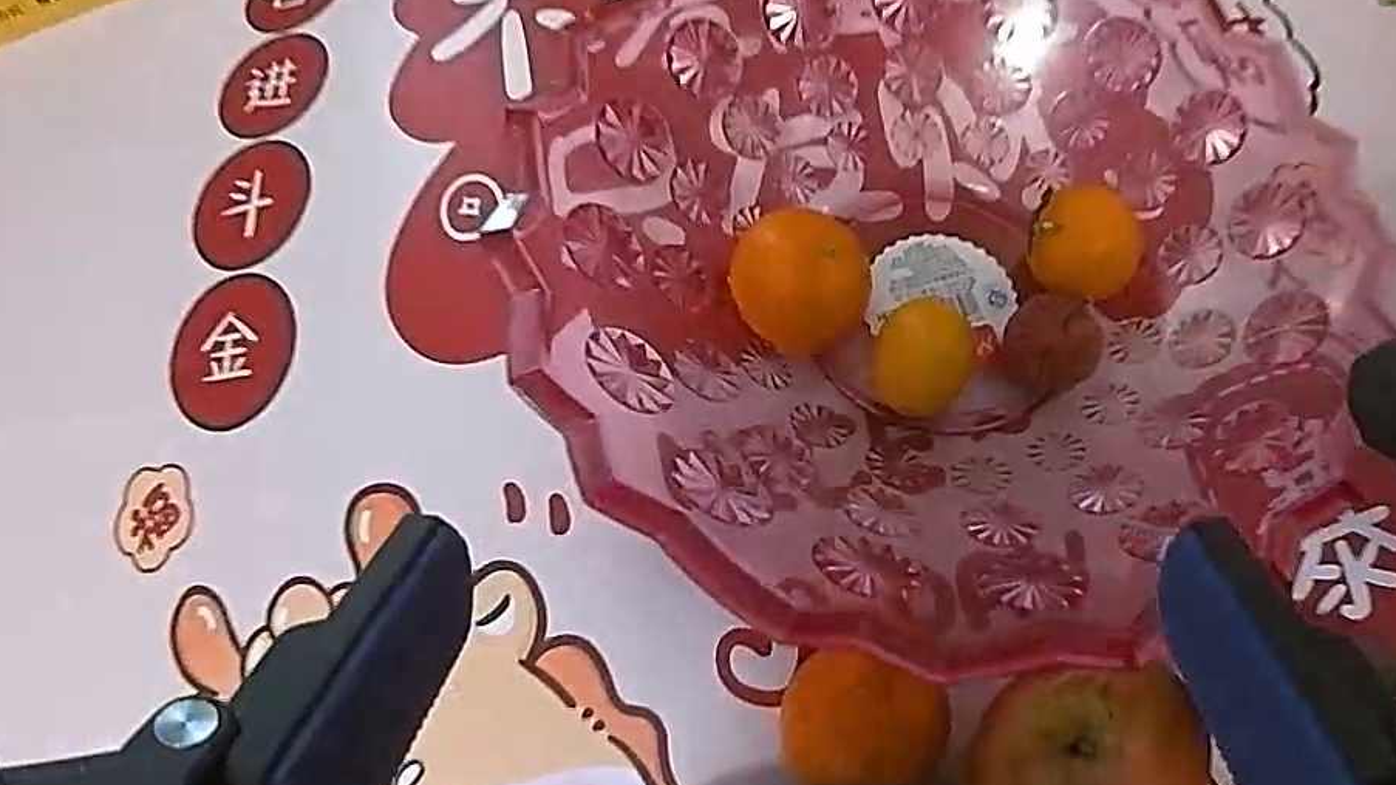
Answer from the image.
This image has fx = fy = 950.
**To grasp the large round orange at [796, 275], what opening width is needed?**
Approximately 0.04 meters

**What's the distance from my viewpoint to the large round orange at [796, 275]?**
Approximately 0.28 meters

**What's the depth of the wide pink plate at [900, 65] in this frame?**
Approximately 0.36 meters

